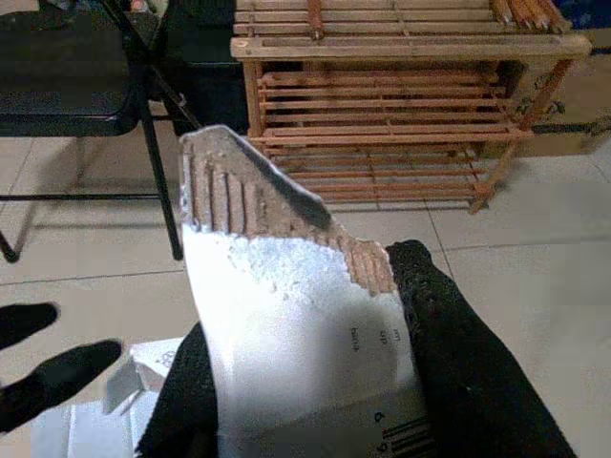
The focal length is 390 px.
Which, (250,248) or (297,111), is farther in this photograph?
(297,111)

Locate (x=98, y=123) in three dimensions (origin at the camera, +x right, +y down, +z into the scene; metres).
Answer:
(-0.347, -0.173, 0.651)

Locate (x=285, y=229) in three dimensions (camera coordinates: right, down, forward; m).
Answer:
(-0.003, 0.001, 0.063)

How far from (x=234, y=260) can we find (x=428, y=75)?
963 millimetres

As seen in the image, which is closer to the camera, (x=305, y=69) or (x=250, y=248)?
(x=250, y=248)

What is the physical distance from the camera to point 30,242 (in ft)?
3.007

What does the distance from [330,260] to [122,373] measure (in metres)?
0.149

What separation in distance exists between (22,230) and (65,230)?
0.341ft

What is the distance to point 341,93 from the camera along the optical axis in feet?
2.803

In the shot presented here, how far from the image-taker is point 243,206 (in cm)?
6.3

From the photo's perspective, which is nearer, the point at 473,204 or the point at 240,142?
the point at 240,142

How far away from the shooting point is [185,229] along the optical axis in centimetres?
6.0

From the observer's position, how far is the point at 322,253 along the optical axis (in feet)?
0.208

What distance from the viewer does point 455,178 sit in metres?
1.013

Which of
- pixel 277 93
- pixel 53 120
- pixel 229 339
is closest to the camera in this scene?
pixel 229 339

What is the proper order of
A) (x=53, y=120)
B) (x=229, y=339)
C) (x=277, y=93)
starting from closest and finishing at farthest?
(x=229, y=339) < (x=53, y=120) < (x=277, y=93)

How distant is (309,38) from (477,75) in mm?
499

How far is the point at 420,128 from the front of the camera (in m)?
0.784

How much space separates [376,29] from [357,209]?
1.422 ft

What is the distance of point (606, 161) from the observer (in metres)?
1.065

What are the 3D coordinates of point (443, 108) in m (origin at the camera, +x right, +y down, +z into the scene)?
(0.310, -0.263, 0.861)

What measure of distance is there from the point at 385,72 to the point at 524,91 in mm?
344

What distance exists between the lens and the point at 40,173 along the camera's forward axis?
103.3cm
